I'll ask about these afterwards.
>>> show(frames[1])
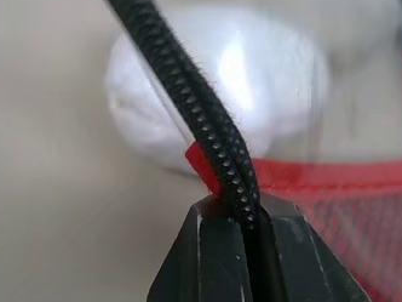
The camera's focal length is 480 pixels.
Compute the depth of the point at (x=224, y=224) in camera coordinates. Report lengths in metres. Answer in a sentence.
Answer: In this image, the depth of the point at (x=224, y=224) is roughly 0.074 m.
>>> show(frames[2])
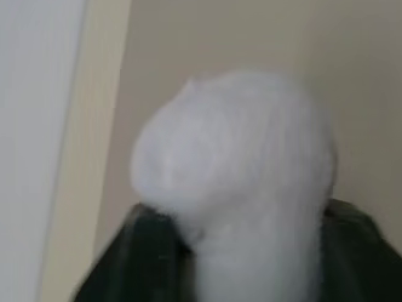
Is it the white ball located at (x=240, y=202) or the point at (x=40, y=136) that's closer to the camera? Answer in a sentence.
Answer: Of the white ball located at (x=240, y=202) and the point at (x=40, y=136), nearest the camera position is the white ball located at (x=240, y=202).
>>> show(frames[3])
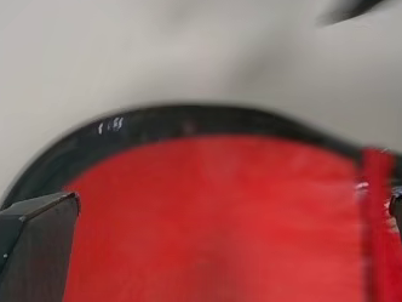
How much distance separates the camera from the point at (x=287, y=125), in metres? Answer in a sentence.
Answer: The distance between the lens and the point at (x=287, y=125) is 0.256 m.
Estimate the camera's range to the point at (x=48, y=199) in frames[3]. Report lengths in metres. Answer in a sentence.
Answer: Seen from the camera, the point at (x=48, y=199) in frames[3] lies at a depth of 0.093 m.
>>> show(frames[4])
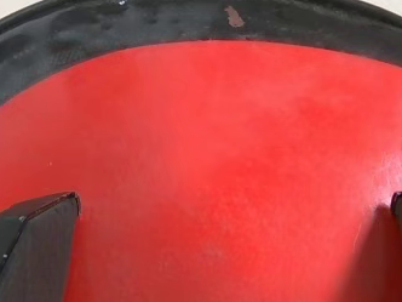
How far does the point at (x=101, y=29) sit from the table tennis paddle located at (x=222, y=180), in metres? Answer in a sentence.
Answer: Going straight from the table tennis paddle located at (x=222, y=180) to the point at (x=101, y=29) covers 0.057 m.
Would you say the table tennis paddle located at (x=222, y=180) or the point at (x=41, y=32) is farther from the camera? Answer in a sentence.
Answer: Measured from the camera, the farther of the table tennis paddle located at (x=222, y=180) and the point at (x=41, y=32) is the point at (x=41, y=32).
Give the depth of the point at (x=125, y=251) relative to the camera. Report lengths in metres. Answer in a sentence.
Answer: Seen from the camera, the point at (x=125, y=251) lies at a depth of 0.101 m.
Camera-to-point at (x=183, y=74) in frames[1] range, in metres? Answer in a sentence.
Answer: Along the camera's viewing axis, the point at (x=183, y=74) in frames[1] is 0.073 m out.
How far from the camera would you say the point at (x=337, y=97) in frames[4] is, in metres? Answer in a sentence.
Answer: From the lens, the point at (x=337, y=97) in frames[4] is about 0.122 m away.
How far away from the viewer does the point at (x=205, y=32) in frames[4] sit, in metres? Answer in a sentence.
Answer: Along the camera's viewing axis, the point at (x=205, y=32) in frames[4] is 0.134 m out.
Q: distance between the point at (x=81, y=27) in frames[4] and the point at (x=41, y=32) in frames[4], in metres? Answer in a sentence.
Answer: The point at (x=81, y=27) in frames[4] and the point at (x=41, y=32) in frames[4] are 0.011 m apart.
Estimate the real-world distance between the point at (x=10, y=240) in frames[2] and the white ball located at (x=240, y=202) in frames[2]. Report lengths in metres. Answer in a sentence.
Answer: The distance separating the point at (x=10, y=240) in frames[2] and the white ball located at (x=240, y=202) in frames[2] is roughly 0.555 m.
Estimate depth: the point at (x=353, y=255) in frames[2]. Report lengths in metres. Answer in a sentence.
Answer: The camera sees the point at (x=353, y=255) in frames[2] at a depth of 0.065 m.
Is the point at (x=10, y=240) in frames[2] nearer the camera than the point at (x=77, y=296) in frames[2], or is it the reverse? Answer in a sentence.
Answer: Between the point at (x=77, y=296) in frames[2] and the point at (x=10, y=240) in frames[2], the nearer to the camera turns out to be the point at (x=77, y=296) in frames[2].
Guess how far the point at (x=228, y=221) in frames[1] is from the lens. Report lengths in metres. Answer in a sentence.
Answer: The point at (x=228, y=221) in frames[1] is at a depth of 0.075 m.
